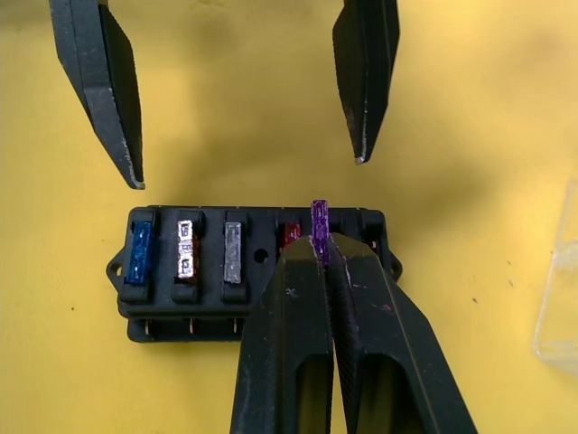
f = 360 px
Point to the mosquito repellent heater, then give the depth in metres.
No mosquito repellent heater in view, so I can't say.
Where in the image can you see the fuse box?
(254, 272)
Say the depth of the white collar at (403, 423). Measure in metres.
I can't find the white collar in this picture.
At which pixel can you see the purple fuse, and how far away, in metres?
(318, 222), 0.102 meters
